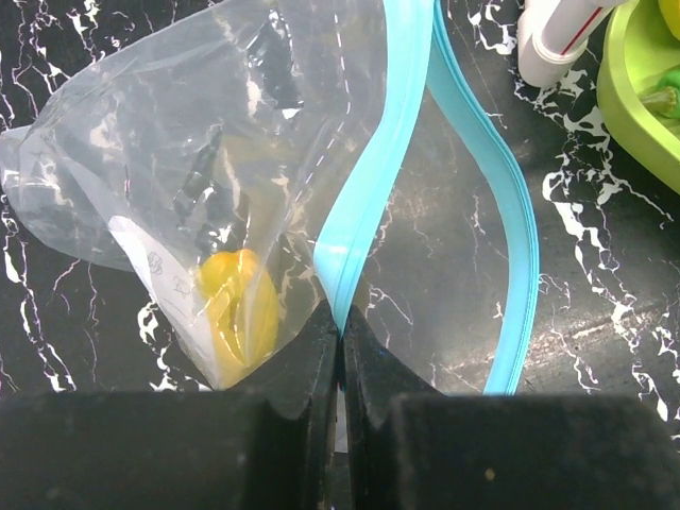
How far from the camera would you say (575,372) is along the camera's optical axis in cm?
31.7

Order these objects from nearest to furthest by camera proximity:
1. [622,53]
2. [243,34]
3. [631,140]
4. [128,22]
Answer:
1. [622,53]
2. [631,140]
3. [243,34]
4. [128,22]

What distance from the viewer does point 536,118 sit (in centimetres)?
32.8

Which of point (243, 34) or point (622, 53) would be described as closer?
point (622, 53)

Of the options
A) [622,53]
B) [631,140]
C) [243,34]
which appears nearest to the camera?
[622,53]

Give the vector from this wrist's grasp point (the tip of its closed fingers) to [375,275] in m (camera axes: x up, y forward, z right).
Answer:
(0.004, 0.189, 0.026)

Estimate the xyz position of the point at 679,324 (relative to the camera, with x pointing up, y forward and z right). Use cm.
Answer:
(-4.8, 31.0, 23.5)

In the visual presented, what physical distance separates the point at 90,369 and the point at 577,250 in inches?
14.91

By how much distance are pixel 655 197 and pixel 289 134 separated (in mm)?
265

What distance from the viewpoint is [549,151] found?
32.6cm

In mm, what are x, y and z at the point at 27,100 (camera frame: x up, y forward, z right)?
(127, 378, -257)

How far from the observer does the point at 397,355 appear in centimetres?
33.4

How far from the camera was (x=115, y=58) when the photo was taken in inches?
14.06

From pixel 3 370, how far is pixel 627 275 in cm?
48.4

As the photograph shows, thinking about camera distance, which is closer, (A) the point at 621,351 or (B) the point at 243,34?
(A) the point at 621,351

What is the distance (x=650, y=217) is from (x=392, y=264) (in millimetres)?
183

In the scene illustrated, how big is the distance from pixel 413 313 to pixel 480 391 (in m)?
0.072

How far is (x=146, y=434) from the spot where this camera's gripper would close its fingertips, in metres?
0.119

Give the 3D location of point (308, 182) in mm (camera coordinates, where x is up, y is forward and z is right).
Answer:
(55, 347, -23)

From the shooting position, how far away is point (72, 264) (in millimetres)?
368

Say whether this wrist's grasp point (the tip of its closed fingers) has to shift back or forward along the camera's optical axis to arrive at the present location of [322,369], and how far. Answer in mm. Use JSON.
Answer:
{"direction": "back", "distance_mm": 58}

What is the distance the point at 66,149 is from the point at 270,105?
0.150 metres

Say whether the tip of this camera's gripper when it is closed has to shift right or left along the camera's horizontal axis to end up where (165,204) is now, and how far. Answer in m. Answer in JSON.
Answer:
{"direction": "left", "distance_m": 0.126}

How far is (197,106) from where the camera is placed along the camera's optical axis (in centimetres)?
34.3

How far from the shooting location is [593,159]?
322 millimetres

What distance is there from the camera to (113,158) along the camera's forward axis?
333 mm

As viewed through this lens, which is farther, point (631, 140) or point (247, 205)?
point (247, 205)
